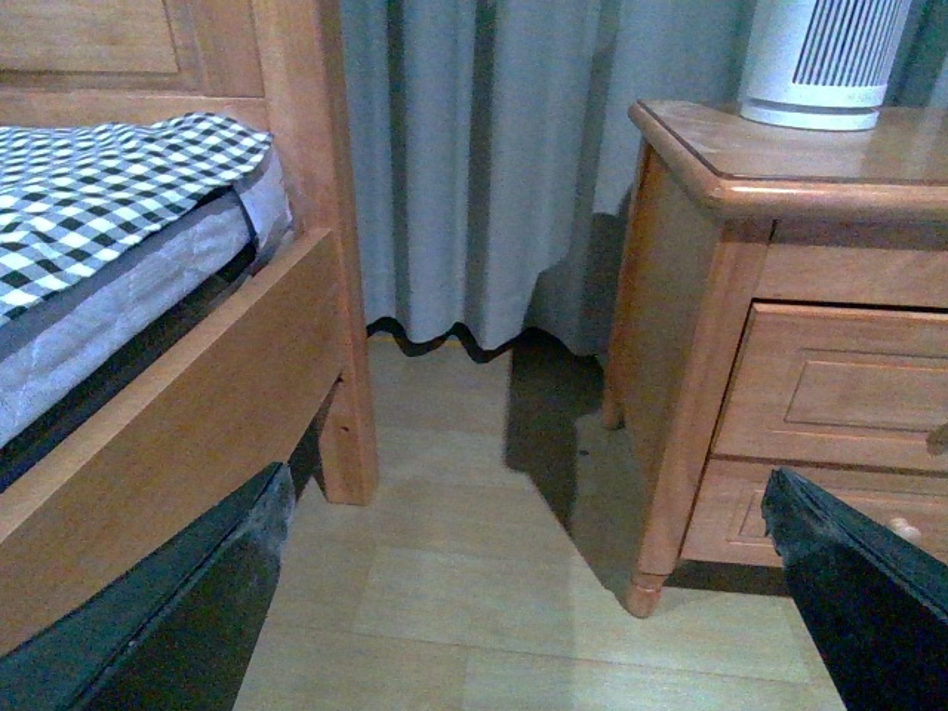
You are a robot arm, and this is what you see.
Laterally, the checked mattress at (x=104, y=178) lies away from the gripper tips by 23.9 cm left.
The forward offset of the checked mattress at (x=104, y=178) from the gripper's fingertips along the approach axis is 29.8 cm.
